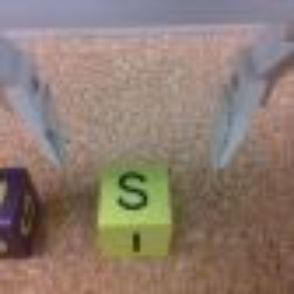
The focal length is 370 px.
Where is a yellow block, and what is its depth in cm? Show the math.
Pixel: (134, 211)
Edge pixels: (134, 166), (134, 253)
Size in pixels = 253 - 166 = 87 px
Actual size: about 4.3 cm
Depth = focal length * actual size / size in pixels = 370 * 4.3 / 87 = 18.3 cm
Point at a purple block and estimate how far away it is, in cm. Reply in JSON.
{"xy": [19, 197], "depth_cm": 17.5}
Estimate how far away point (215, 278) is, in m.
0.186
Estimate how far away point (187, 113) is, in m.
0.261
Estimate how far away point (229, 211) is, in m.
0.210
